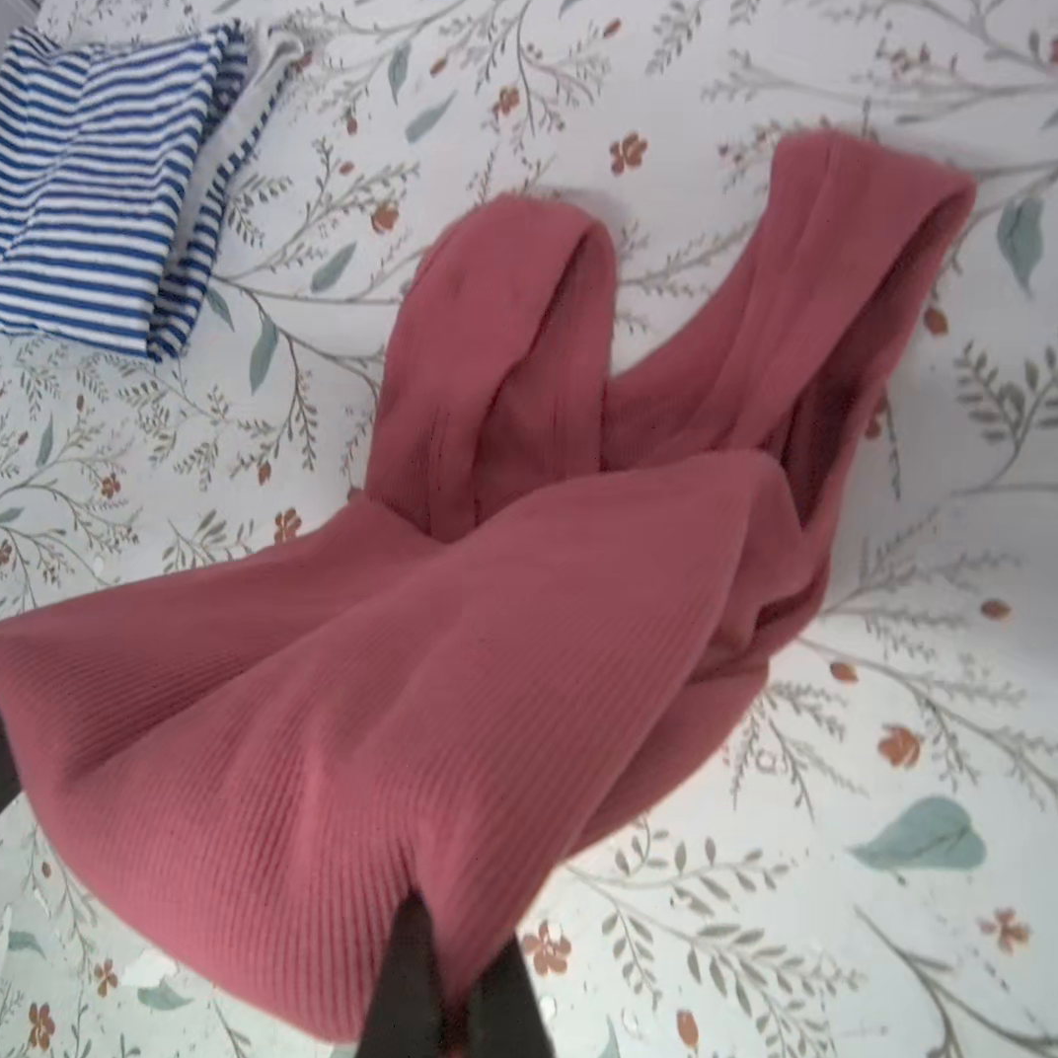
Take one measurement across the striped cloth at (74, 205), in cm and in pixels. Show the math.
Physical span ~ 17.2 cm
Edge pixels: (26, 332), (137, 45)
Apparent span = sqrt((137 - 26)**2 + (332 - 45)**2) = 308 px
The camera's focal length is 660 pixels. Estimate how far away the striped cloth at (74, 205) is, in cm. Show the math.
Depth = focal length * physical span / apparent span = 660 * 17.2 / 308 = 36.9 cm
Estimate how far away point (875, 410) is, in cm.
22.4
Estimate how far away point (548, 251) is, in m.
0.27
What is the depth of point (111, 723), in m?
0.13
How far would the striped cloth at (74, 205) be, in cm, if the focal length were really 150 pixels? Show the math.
Depth = focal length * physical span / apparent span = 150 * 17.2 / 308 = 8.4 cm
